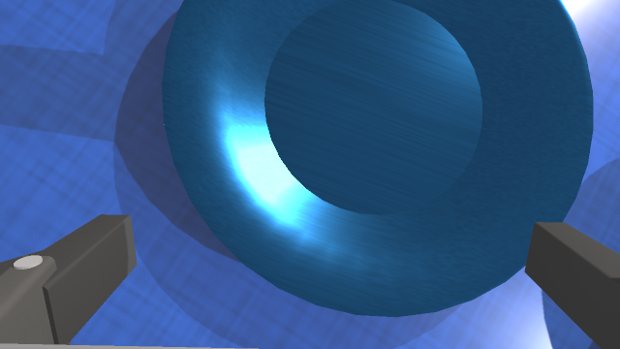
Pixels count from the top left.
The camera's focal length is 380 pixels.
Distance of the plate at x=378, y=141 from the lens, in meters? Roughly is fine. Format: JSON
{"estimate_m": 0.17}
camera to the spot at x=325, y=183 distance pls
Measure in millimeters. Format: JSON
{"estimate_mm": 165}
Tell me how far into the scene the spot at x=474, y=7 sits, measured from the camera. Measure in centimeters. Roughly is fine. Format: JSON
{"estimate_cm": 17}
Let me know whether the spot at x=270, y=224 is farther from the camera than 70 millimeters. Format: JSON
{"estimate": true}
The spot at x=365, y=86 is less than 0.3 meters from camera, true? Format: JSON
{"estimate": true}
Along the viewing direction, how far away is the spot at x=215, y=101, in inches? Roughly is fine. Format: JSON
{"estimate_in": 6}
